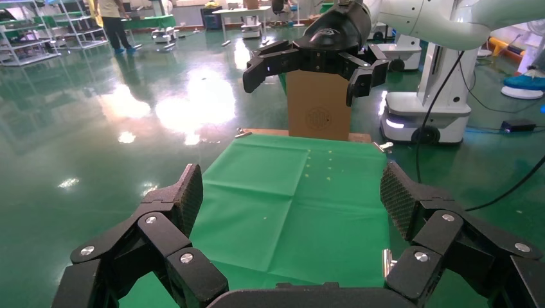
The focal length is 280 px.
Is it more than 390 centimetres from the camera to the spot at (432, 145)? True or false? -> False
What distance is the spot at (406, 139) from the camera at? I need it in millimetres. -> 1986
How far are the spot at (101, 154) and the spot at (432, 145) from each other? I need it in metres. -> 2.554
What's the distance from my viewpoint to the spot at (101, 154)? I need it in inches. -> 88.5
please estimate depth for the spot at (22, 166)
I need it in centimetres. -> 213.3
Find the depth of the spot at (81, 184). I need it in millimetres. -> 1954
